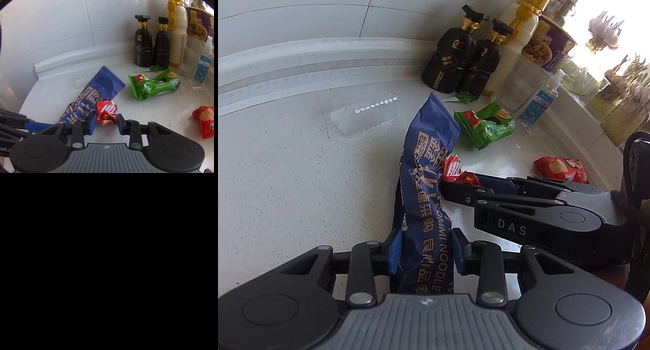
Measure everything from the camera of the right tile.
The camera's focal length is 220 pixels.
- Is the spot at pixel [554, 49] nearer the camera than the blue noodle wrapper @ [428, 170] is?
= No.
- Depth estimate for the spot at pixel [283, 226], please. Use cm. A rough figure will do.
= 12
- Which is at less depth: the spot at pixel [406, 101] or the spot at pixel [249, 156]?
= spot at pixel [249, 156]
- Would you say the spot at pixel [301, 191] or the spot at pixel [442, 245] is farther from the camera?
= spot at pixel [301, 191]
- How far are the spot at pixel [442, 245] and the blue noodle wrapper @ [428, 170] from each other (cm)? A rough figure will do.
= 5
